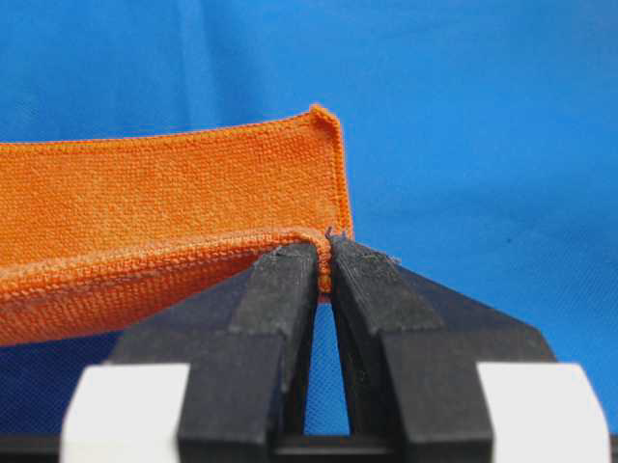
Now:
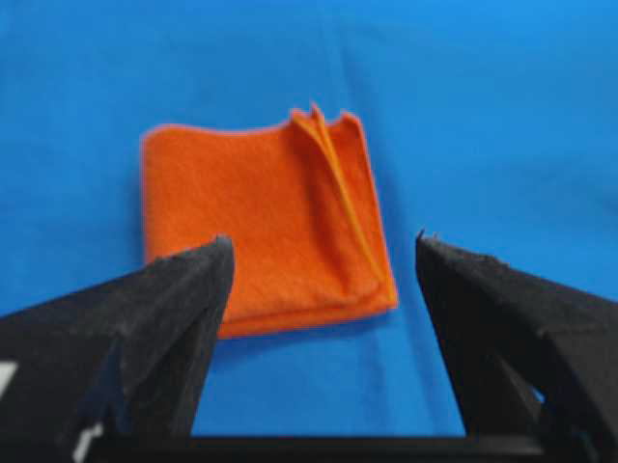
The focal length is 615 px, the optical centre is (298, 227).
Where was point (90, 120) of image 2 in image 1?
out of view
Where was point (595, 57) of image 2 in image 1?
[588, 15]
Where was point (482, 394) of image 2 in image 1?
on the gripper
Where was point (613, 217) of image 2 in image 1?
out of view
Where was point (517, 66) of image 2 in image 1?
[469, 30]
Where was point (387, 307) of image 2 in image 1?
out of view
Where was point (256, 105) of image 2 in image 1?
[38, 105]
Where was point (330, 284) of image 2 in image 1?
out of view
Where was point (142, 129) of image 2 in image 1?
out of view
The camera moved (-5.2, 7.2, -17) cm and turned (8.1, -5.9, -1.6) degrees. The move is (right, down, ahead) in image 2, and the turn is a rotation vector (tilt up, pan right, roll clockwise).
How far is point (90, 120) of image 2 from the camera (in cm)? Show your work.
In image 1: out of view, so can't triangulate
Depth ≈ 44.4 cm
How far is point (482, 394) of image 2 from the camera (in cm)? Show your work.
In image 1: it moves with the camera, so can't triangulate
Depth ≈ 12.0 cm
